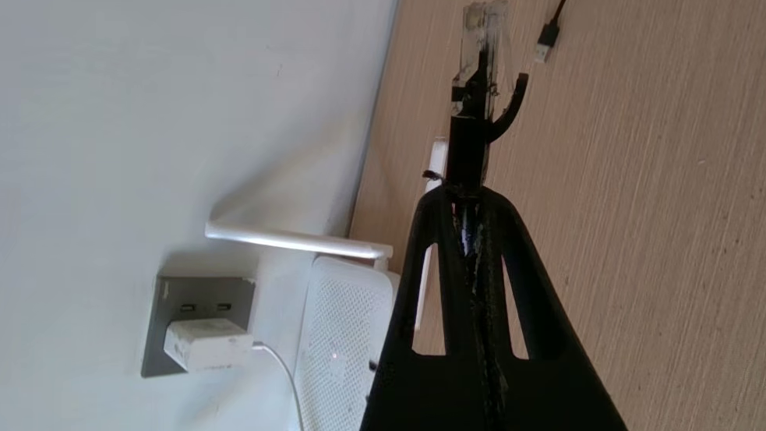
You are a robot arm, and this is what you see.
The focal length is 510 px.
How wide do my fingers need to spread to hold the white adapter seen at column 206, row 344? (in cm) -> The white adapter seen at column 206, row 344: about 4.3 centimetres.
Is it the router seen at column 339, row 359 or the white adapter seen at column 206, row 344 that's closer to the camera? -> That's the white adapter.
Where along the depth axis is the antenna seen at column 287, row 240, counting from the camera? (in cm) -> It's about 44.3 centimetres away.
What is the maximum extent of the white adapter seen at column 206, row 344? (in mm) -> Roughly 70 millimetres.
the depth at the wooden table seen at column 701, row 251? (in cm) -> It's 32.3 centimetres away.
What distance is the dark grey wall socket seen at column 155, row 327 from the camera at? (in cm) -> I'd say 41.2 centimetres.
